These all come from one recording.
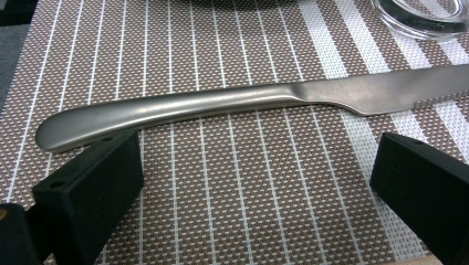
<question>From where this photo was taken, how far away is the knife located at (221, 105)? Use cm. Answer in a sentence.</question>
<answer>I'd estimate 10.6 cm.</answer>
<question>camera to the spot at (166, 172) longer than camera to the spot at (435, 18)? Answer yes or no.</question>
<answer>No.</answer>
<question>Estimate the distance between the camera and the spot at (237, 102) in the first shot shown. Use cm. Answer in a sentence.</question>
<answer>The spot at (237, 102) in the first shot shown sits about 10.6 cm away.</answer>
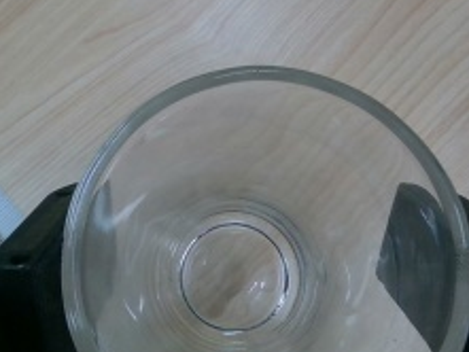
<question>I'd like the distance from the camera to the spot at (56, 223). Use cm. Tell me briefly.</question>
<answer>Close to 8.3 cm.</answer>
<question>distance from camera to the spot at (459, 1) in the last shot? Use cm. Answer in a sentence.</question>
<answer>It's 26.7 cm away.</answer>
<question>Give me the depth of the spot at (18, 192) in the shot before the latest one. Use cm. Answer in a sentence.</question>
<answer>That's 9.4 cm.</answer>
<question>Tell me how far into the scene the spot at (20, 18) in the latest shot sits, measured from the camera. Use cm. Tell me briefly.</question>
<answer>Roughly 25.0 cm from the viewpoint.</answer>
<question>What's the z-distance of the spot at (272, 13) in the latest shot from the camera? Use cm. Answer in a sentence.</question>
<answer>The depth is 25.9 cm.</answer>
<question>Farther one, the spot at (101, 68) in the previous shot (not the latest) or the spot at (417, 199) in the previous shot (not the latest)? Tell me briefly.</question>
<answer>the spot at (101, 68) in the previous shot (not the latest)</answer>
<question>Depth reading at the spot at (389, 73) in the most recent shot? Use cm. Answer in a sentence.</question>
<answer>Its depth is about 25.3 cm.</answer>
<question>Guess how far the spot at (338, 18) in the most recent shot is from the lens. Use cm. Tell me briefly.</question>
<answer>Estimated at 26.0 cm.</answer>
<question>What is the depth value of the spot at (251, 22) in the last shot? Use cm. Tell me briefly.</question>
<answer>Estimated at 25.7 cm.</answer>
